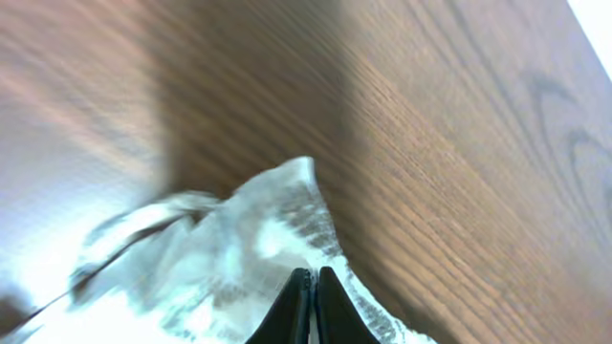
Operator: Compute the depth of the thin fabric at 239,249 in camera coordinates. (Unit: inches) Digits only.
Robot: 7
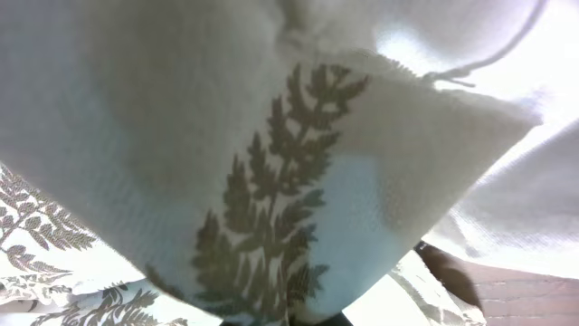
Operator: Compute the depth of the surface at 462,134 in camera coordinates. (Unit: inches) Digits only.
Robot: 3
